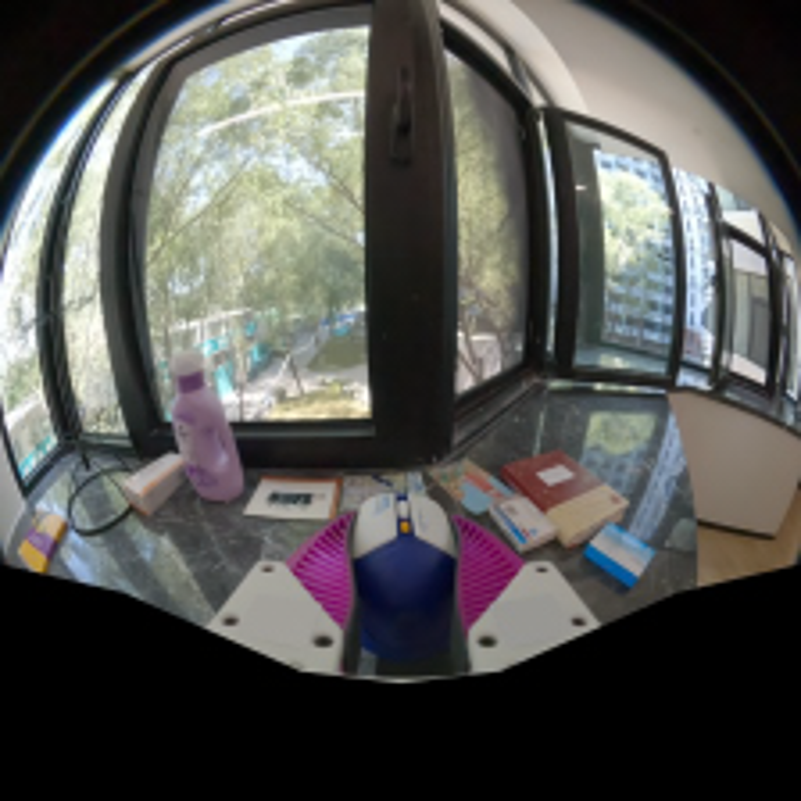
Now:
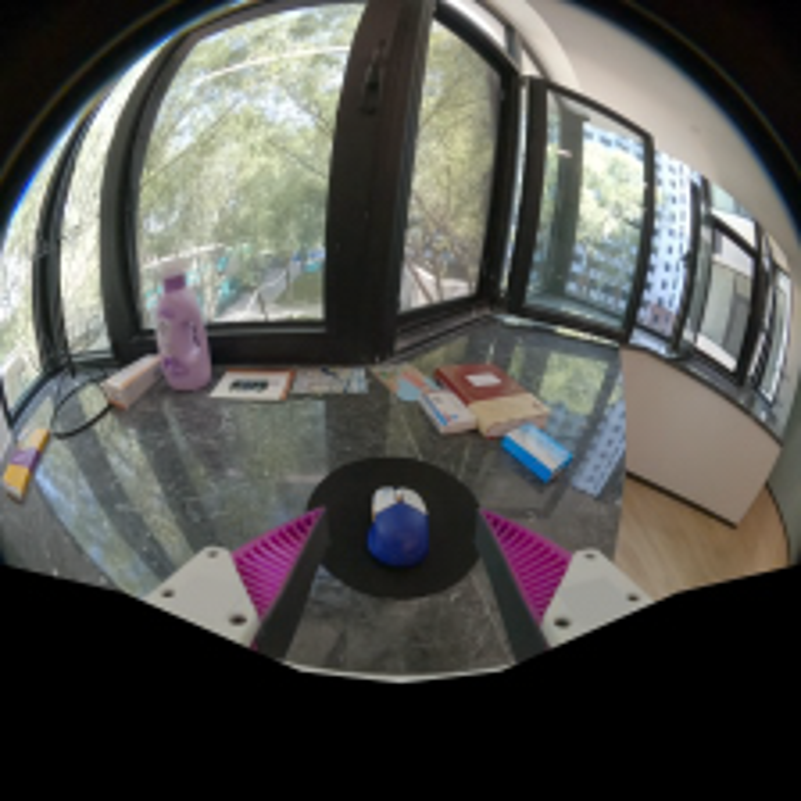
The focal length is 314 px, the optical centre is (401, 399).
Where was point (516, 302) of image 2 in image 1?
[565, 365]
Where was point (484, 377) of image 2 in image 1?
[555, 471]
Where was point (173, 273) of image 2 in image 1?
[189, 370]
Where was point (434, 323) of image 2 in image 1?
[487, 404]
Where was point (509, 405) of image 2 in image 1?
[587, 505]
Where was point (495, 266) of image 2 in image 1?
[540, 328]
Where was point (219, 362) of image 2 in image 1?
[253, 467]
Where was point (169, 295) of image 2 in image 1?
[187, 395]
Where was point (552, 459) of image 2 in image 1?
[637, 563]
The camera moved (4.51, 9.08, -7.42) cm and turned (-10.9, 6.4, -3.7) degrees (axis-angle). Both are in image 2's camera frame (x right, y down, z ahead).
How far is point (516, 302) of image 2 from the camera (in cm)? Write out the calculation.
Same point in image 1: (565, 365)
Lens distortion: too large to triangulate
Estimated depth ≈ 114.7 cm
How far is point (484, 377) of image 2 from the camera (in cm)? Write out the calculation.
Same point in image 1: (555, 471)
Lens distortion: too large to triangulate
Estimated depth ≈ 64.4 cm
